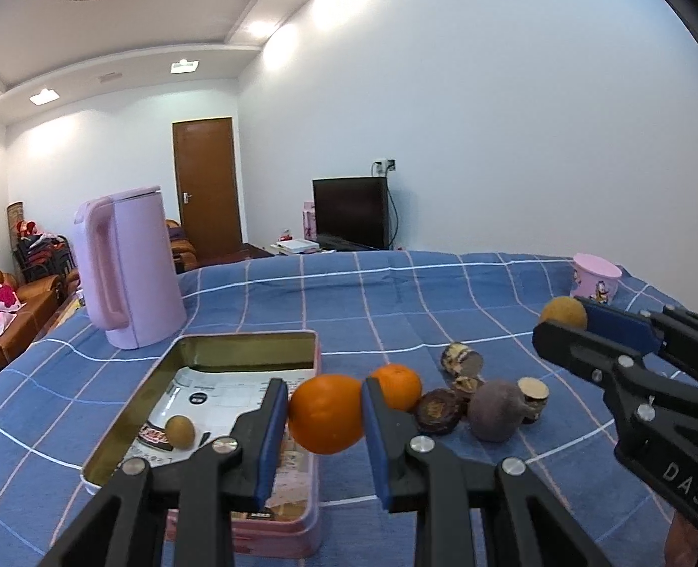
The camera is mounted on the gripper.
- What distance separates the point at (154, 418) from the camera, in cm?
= 20.5
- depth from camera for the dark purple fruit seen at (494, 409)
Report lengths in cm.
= 18.7
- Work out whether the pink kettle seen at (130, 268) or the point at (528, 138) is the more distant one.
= point at (528, 138)
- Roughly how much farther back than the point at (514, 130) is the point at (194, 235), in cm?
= 277.8
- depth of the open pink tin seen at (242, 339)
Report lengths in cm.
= 28.7
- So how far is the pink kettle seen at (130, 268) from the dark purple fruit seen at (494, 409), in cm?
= 41.6
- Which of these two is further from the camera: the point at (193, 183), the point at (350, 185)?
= point at (193, 183)
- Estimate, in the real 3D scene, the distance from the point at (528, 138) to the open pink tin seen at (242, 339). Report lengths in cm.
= 131.3
